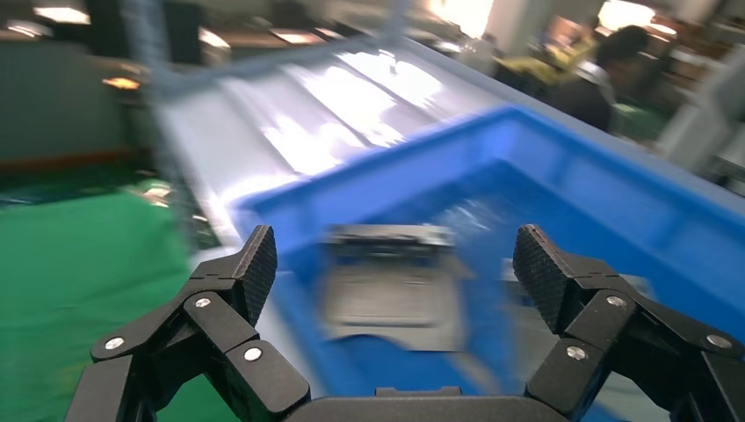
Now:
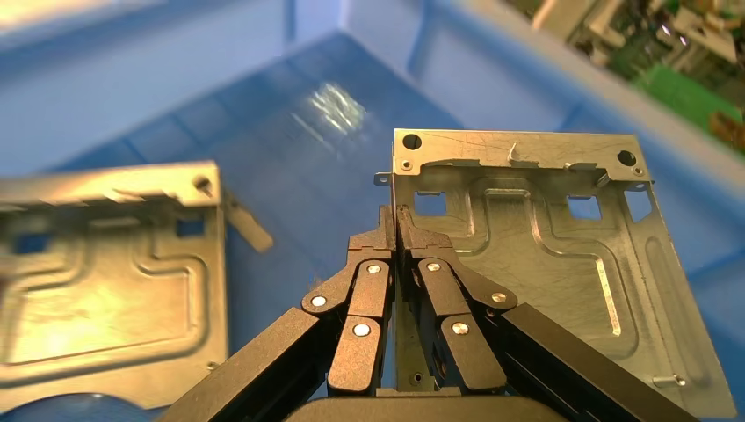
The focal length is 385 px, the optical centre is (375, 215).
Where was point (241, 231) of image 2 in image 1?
[454, 268]
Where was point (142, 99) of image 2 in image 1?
[395, 193]
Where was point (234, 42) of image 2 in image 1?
[443, 164]
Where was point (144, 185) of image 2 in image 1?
[409, 232]
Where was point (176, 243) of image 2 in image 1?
[418, 269]
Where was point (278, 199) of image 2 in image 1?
[472, 252]
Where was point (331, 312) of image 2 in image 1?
on the gripper
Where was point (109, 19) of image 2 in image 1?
[396, 152]
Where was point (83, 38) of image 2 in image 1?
[384, 160]
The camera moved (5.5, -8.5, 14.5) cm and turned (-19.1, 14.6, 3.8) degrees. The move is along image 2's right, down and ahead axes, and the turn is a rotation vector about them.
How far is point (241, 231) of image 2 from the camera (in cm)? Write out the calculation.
In image 1: (454, 268)
Lens distortion: small
Without the rotation = (454, 268) rotated by (19.1, -14.6, -3.8) degrees = (353, 136)
Parallax in x = 353 - 241 = 112 px
Pixels from centre = 353 - 375 = -22 px
Depth = (focal length * move right - pixels from centre * move ahead) / parallax = (385 * 5.5 - (-22) * 14.5) / 112 = (2117.5 - (-319)) / 112 = 2436.5 / 112 = 21.8 cm
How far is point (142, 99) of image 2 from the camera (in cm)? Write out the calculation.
In image 1: (395, 193)
Lens distortion: small
Without the rotation = (395, 193) rotated by (19.1, -14.6, -3.8) degrees = (286, 56)
Parallax in x = 286 - 142 = 144 px
Pixels from centre = 286 - 375 = -89 px
Depth = (focal length * move right - pixels from centre * move ahead) / parallax = (385 * 5.5 - (-89) * 14.5) / 144 = (2117.5 - (-1290.5)) / 144 = 3408 / 144 = 23.7 cm
